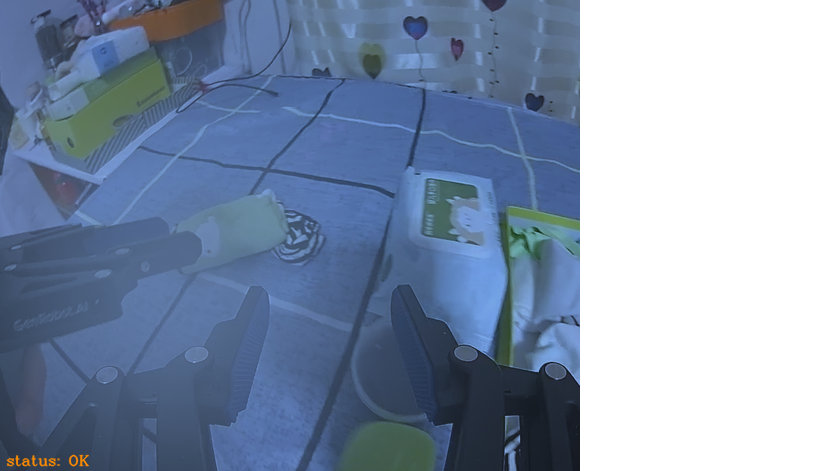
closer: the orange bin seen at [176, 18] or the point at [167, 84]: the orange bin seen at [176, 18]
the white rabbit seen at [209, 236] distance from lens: 288 millimetres
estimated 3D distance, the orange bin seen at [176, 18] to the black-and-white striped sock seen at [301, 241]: 594 millimetres
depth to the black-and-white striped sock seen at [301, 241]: 276 millimetres
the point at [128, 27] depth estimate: 534 millimetres
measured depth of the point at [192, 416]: 61 millimetres
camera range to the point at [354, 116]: 454 millimetres
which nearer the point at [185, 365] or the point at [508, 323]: the point at [185, 365]
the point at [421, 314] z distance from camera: 95 millimetres
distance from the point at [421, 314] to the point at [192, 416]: 75 millimetres
